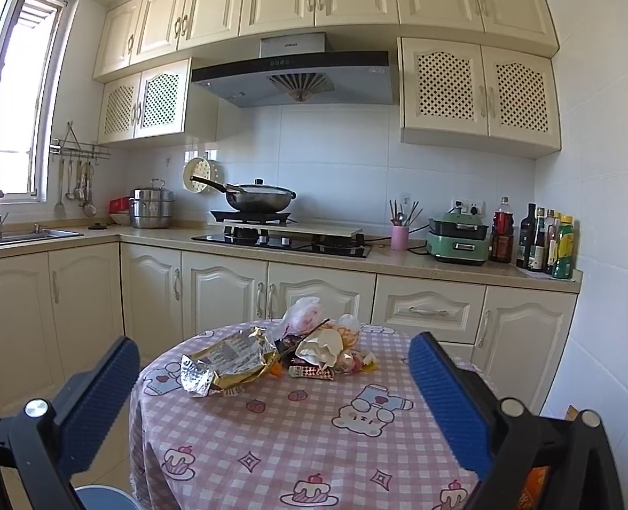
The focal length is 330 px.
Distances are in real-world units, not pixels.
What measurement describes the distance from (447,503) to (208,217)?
1.924 metres

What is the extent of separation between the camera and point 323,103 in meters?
1.665

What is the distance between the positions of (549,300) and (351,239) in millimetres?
902

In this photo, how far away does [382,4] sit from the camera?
110.8 cm

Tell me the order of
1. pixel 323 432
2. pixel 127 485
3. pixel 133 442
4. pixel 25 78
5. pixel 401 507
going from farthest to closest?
1. pixel 25 78
2. pixel 127 485
3. pixel 133 442
4. pixel 323 432
5. pixel 401 507

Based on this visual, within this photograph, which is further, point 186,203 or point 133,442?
point 186,203

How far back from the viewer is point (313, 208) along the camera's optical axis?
1.766m

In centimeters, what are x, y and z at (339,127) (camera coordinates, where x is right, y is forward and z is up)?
(15.2, 168.2, 68.0)

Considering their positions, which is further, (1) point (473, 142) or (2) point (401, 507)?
(1) point (473, 142)

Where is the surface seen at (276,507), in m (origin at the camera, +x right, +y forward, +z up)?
(-0.026, 0.243, -0.240)

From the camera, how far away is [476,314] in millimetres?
1076

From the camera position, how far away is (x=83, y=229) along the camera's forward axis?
149.2 centimetres

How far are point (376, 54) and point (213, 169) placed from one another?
1.185 meters

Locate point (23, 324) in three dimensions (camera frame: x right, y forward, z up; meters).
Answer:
(-1.136, 0.903, -0.296)

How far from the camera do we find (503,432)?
0.227ft

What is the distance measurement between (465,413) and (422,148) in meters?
1.701

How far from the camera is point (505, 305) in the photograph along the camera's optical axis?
41.07 inches

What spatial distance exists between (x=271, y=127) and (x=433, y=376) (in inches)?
73.15

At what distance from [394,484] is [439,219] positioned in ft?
3.657

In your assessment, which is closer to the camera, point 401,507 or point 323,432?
point 401,507

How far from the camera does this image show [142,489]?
464 mm

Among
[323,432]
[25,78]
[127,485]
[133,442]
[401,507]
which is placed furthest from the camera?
[25,78]

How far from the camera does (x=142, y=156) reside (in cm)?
199.9
